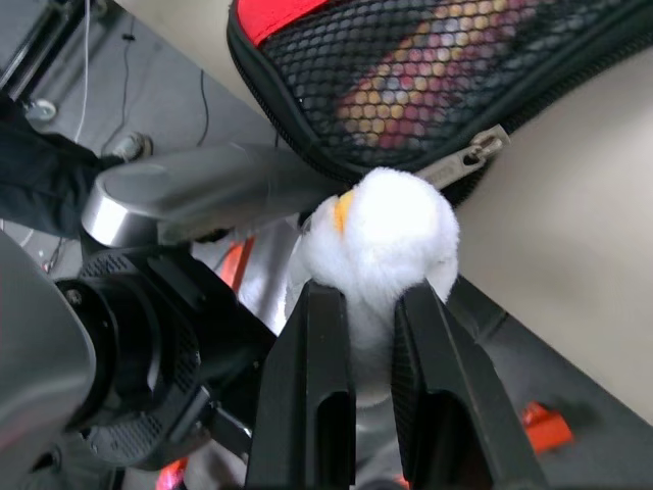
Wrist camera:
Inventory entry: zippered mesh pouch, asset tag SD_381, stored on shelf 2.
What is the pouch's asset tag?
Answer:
The pouch's asset tag is SD_381.
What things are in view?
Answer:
Gripper, white plush object, mesh zippered pouch, robot arm, table, cables, person's leg and shoe
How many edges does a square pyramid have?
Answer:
Eight
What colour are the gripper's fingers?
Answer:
The gripper's fingers are black.
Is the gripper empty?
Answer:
No
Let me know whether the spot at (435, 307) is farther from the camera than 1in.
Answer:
Yes
